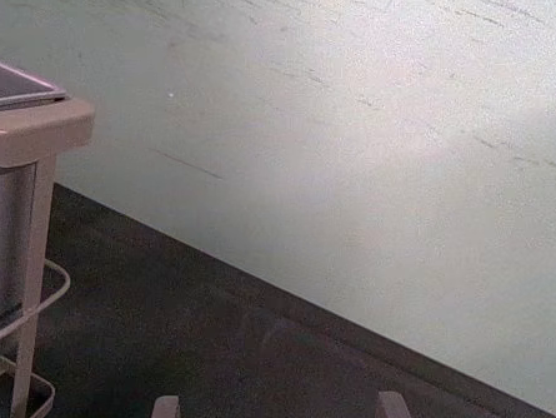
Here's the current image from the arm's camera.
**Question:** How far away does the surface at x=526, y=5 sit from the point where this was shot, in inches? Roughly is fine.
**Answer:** In camera coordinates, the surface at x=526, y=5 has a depth of 24 in.

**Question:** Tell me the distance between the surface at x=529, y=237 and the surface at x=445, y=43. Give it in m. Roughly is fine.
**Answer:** A string stretched from the surface at x=529, y=237 to the surface at x=445, y=43 would measure 0.28 m.

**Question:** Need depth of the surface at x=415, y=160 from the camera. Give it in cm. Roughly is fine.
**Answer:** In this image, the depth of the surface at x=415, y=160 is roughly 69 cm.

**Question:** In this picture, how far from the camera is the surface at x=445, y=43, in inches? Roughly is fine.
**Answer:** The surface at x=445, y=43 has a depth from the camera of 25 in.

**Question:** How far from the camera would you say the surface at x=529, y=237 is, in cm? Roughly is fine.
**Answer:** In camera coordinates, the surface at x=529, y=237 has a depth of 69 cm.

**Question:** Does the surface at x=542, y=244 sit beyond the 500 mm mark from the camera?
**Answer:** Yes.

